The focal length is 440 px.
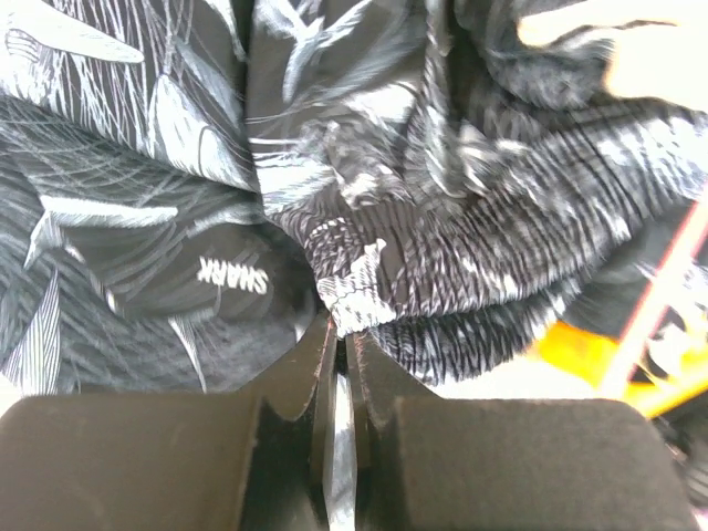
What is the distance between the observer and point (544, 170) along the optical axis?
141mm

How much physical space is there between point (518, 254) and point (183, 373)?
0.454ft

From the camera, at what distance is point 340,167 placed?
151 millimetres

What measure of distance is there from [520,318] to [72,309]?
166 millimetres

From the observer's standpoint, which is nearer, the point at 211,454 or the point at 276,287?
the point at 211,454

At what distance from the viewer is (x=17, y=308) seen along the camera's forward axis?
156 mm

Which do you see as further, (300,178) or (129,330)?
(129,330)

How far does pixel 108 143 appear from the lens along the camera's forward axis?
0.479 ft

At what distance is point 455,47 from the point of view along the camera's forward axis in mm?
154

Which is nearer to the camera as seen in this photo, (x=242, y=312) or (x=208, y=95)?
(x=208, y=95)

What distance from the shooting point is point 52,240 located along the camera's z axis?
0.15m

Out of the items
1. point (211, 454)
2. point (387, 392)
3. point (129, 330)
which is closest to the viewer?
point (211, 454)

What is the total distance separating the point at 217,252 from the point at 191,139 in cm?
4.1

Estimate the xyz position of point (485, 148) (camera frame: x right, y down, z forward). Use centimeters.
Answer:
(4.9, -4.2, 15.2)

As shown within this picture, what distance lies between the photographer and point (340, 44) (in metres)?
0.15

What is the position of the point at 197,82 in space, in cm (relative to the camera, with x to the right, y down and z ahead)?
(-4.8, -6.1, 14.0)

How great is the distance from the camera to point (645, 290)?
19.1 centimetres

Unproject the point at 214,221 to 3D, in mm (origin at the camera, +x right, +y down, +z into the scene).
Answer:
(-50, -18, 166)

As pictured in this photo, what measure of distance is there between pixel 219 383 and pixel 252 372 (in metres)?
0.01

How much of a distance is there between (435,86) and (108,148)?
11.6 centimetres

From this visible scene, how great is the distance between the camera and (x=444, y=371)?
150mm

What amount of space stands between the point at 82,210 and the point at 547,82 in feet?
0.52

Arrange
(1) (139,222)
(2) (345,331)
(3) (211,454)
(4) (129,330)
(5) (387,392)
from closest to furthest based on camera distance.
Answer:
1. (3) (211,454)
2. (5) (387,392)
3. (2) (345,331)
4. (1) (139,222)
5. (4) (129,330)
